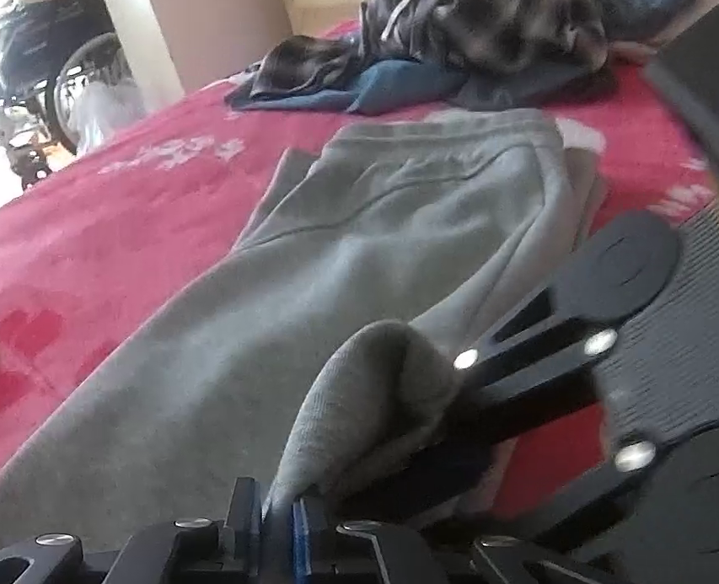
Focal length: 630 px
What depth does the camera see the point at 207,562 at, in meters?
About 0.094 meters.

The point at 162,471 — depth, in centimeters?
About 25.0 centimeters.

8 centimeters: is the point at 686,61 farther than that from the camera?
Yes.

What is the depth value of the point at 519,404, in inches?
About 7.0 inches.

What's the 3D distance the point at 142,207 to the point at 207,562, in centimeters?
About 51.5 centimeters.

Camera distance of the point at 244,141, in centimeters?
About 64.1 centimeters.

